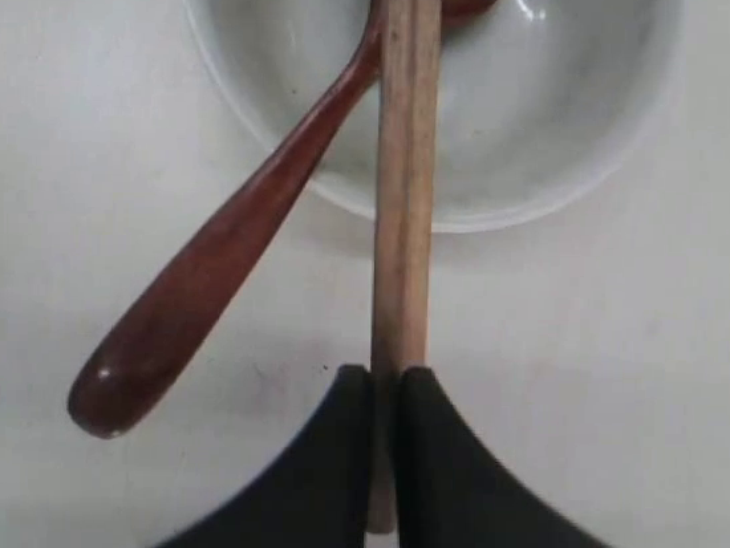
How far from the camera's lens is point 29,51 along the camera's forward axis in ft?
0.63

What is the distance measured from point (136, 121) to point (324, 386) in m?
0.10

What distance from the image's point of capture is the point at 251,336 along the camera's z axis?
208mm

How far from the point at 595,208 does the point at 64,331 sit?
0.17 metres

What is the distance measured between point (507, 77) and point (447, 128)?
25 millimetres

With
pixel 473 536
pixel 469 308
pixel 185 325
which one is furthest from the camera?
pixel 469 308

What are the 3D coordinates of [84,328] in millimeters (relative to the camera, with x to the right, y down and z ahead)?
(-85, 16, 199)

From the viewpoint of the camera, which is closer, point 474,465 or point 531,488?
point 474,465

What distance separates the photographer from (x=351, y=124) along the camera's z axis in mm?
201

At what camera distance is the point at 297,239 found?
20.8 centimetres

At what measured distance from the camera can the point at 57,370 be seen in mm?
199

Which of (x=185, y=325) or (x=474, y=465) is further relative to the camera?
(x=185, y=325)

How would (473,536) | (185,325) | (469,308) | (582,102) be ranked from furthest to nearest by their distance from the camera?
(469,308)
(582,102)
(185,325)
(473,536)

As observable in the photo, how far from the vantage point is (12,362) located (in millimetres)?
197

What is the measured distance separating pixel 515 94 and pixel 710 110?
7.5cm

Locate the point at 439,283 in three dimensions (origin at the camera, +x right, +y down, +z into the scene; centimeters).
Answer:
(2.5, 0.3, 21.6)

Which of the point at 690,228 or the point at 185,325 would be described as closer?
the point at 185,325

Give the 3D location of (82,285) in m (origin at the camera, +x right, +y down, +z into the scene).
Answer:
(-0.085, 0.004, 0.198)

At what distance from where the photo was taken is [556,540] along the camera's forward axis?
0.217 feet

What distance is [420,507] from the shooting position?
0.244 feet

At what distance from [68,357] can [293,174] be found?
0.10 m

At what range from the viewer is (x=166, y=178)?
20.0cm

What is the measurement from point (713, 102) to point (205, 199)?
17.6 cm
